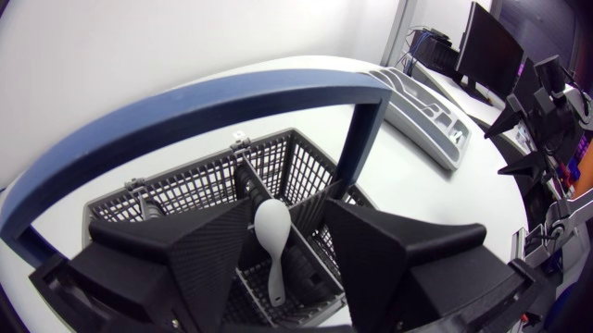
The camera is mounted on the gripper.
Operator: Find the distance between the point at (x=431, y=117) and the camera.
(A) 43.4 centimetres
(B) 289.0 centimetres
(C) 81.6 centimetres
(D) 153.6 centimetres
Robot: (A)
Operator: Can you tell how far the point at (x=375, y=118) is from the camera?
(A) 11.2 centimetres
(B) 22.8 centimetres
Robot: (A)
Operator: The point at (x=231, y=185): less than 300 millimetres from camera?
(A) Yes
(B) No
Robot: (A)
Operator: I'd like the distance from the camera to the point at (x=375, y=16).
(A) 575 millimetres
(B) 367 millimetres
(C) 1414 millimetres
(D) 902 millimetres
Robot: (D)
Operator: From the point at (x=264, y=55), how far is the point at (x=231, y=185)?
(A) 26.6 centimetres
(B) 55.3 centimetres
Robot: (B)
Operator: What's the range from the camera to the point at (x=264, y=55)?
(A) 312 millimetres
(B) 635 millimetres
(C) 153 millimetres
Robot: (B)
